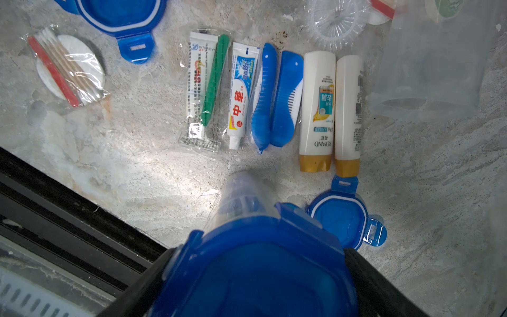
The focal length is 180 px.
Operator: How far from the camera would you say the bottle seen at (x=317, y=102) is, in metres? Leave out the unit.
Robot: 0.193
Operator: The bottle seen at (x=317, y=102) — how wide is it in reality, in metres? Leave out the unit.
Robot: 0.037
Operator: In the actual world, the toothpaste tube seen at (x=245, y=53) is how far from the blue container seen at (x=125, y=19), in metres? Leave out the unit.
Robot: 0.123
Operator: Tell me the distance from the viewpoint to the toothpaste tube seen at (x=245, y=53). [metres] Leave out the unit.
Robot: 0.198
